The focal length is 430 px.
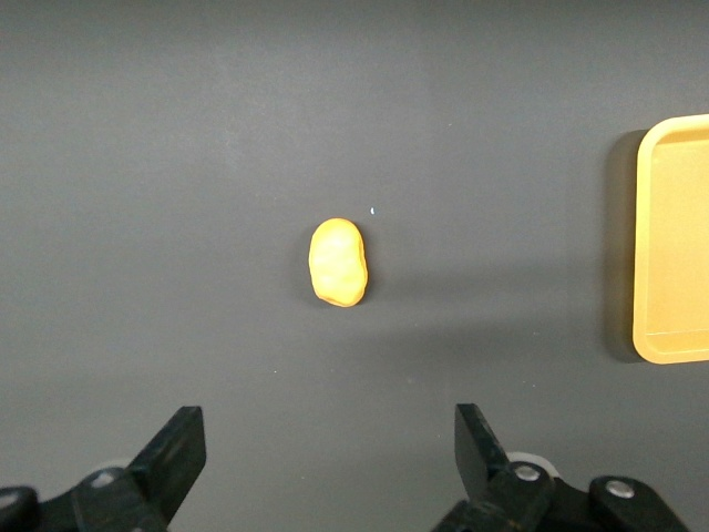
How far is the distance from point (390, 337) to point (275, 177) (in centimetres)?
22.2

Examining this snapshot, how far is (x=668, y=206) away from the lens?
46.7 cm

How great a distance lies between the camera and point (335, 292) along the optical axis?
442 millimetres

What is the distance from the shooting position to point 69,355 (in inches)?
19.87

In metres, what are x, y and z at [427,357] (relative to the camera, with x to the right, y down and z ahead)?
(0.081, 0.102, 0.505)

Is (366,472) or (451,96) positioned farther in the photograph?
(366,472)

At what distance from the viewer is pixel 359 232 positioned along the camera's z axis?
0.479 metres

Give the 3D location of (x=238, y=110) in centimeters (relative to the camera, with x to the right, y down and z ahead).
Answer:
(-12.7, -17.0, 45.4)

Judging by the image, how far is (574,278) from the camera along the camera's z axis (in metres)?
0.487

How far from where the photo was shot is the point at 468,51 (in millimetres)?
443

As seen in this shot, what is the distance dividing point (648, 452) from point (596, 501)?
21.96 inches

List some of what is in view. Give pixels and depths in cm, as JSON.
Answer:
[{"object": "potato", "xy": [338, 263], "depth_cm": 43.3}]

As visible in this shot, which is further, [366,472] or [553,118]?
[366,472]

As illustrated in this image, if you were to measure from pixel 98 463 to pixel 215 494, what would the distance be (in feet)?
0.494

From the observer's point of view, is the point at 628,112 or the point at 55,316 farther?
the point at 55,316

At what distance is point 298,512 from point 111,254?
0.390 metres

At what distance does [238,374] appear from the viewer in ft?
1.671

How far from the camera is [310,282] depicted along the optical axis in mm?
490
